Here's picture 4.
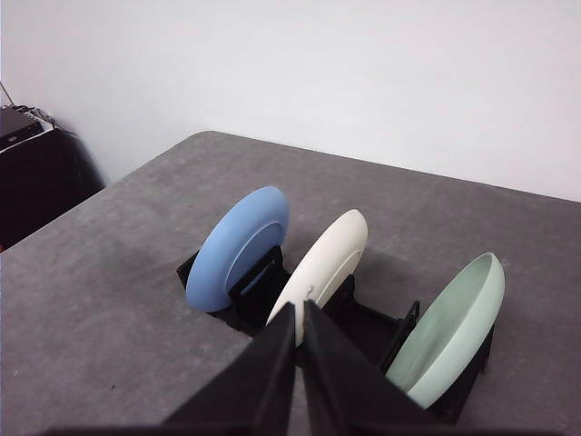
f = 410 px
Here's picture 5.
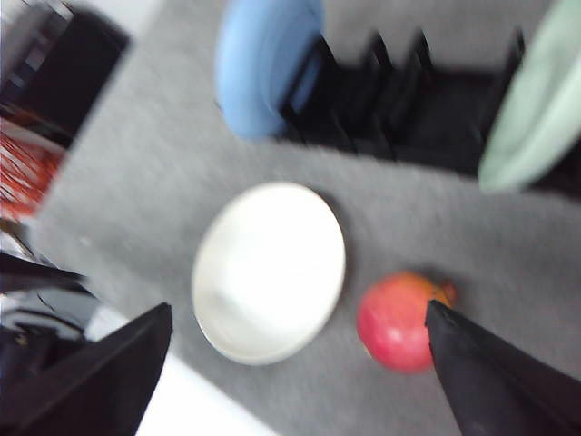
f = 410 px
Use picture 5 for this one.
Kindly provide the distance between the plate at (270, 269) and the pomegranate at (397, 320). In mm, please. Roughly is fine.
196 mm
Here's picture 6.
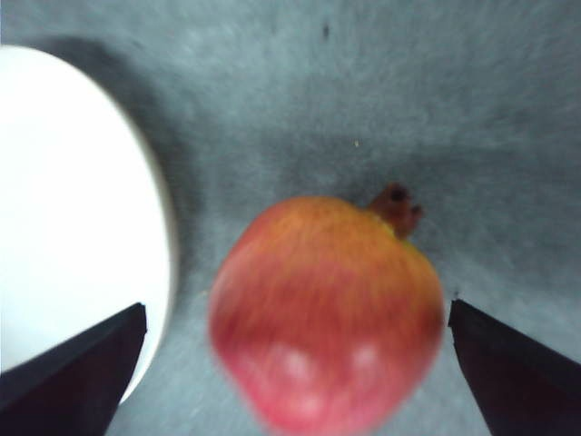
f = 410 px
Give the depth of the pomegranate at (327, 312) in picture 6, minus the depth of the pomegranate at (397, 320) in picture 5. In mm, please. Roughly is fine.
-206 mm
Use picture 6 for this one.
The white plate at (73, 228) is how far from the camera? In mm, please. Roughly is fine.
229 mm
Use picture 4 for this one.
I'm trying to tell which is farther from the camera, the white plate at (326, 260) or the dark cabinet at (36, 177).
the dark cabinet
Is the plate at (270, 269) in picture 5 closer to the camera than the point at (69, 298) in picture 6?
no
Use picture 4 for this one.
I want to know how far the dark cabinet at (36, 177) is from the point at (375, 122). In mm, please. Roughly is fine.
1423 mm
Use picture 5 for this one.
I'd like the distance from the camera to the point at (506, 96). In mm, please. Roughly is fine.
375 mm
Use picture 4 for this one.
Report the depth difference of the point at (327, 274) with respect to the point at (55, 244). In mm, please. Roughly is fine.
-400 mm
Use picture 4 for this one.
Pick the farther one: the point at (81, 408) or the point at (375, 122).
the point at (375, 122)
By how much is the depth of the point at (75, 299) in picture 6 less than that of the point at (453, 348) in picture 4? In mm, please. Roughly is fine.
103 mm
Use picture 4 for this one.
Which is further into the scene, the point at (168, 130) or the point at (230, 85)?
the point at (168, 130)
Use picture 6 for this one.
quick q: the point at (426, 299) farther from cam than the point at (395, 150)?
no
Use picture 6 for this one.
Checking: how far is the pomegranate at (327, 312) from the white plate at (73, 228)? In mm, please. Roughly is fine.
181 mm
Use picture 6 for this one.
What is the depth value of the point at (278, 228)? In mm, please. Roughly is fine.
126 mm
